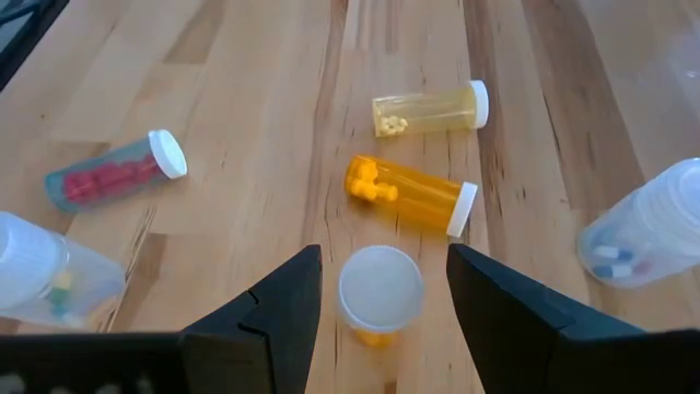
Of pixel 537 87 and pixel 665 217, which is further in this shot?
pixel 537 87

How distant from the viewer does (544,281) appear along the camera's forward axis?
166 millimetres

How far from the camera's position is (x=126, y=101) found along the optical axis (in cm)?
22.9

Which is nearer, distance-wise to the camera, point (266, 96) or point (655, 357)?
point (655, 357)

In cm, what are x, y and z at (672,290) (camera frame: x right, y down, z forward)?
(14.5, 4.3, 16.2)

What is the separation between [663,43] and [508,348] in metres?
0.277

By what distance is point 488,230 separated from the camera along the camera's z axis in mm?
179

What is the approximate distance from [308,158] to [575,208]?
0.476 ft

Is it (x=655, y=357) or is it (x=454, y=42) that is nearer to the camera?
(x=655, y=357)

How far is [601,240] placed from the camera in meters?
0.156

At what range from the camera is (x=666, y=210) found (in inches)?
4.82

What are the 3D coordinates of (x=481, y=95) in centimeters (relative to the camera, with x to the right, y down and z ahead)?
(6.6, -5.4, 18.9)

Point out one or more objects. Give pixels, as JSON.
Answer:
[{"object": "upright orange bottle", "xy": [381, 294]}]

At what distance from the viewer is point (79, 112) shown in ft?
0.738

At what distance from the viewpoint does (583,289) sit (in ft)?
0.538

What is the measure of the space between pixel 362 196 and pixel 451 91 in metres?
0.079

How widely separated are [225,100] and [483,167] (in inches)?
6.46

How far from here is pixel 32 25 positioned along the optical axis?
26.5 centimetres
